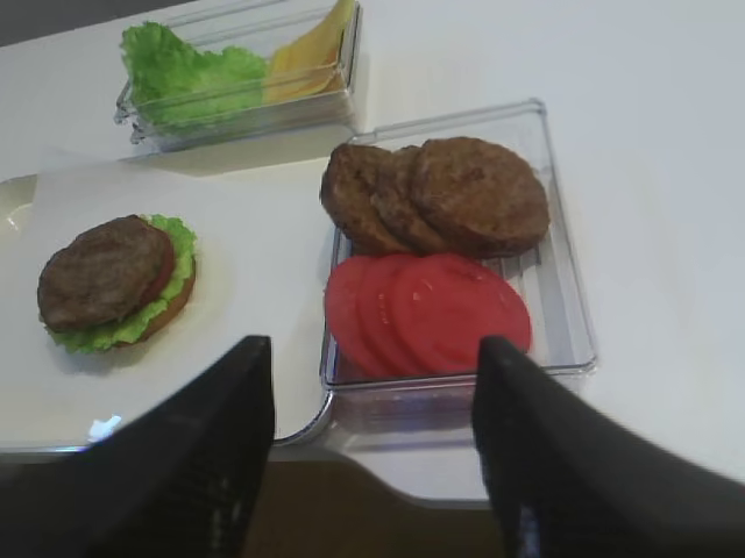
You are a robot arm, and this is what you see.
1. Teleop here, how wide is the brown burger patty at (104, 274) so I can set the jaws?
91 mm
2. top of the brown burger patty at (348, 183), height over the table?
66 mm
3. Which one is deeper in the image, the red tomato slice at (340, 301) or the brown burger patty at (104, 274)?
the brown burger patty
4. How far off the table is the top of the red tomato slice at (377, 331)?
52 mm
